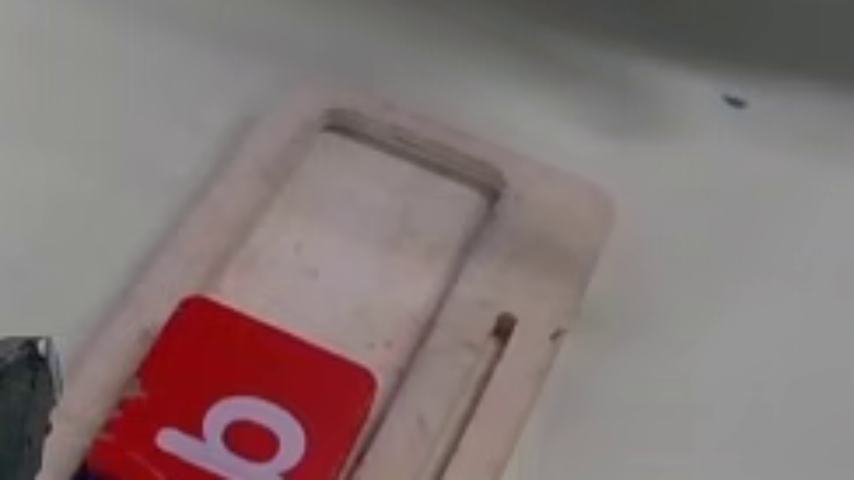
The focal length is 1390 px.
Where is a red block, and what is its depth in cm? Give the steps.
Location: (236, 432)
Edge pixels: (136, 378), (341, 475)
Apparent size = √((341 − 136)² + (475 − 378)²) = 227 px
True size ≈ 3.1 cm
Depth = focal length × true size ÷ apparent size = 1390 × 3.1 ÷ 227 = 19.0 cm
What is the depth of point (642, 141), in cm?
23.5
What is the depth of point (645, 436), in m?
0.202
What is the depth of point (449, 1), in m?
0.247
